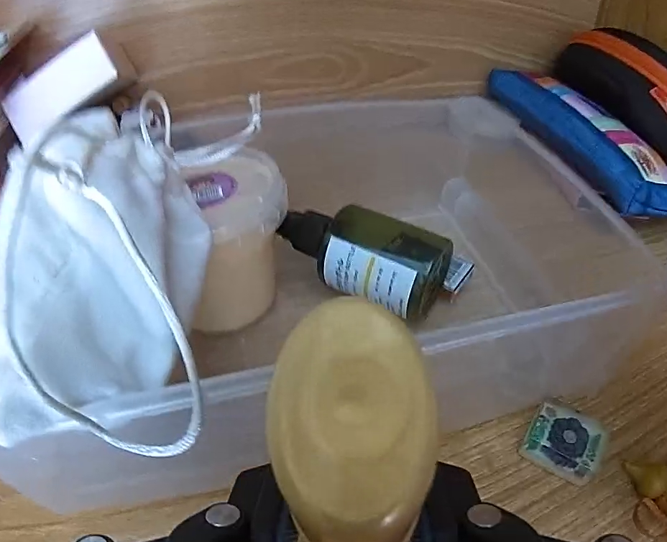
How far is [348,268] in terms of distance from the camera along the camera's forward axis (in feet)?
0.62

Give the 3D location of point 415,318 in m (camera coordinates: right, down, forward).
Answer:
(0.036, 0.020, 0.190)

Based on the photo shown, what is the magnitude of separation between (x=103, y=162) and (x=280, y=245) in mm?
153

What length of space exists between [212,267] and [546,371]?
13.0 cm

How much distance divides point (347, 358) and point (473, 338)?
59mm

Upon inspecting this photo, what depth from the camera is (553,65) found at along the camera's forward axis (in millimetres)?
371

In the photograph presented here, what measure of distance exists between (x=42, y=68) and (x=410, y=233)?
223 mm

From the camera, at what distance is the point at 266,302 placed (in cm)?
20.2

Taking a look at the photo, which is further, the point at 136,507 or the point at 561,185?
the point at 561,185

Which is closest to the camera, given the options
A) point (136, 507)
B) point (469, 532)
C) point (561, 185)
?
point (469, 532)

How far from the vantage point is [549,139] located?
31.1cm

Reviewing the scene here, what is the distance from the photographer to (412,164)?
25.5cm

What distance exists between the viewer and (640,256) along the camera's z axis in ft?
0.46

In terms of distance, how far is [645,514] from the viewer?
0.13 m

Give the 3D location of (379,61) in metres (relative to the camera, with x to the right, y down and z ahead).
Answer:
(0.035, -0.172, 0.331)

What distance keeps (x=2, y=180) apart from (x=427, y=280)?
0.816 ft

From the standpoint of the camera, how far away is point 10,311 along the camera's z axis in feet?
0.27

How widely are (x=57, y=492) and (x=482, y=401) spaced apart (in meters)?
0.16

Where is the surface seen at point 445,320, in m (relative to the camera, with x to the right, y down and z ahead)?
(0.055, 0.024, 0.212)

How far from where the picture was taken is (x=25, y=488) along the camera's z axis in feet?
0.37

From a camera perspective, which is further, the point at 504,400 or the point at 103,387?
the point at 504,400

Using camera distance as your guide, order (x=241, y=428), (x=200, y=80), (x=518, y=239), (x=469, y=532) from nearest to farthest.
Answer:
(x=469, y=532), (x=241, y=428), (x=518, y=239), (x=200, y=80)

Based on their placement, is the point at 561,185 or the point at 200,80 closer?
the point at 561,185
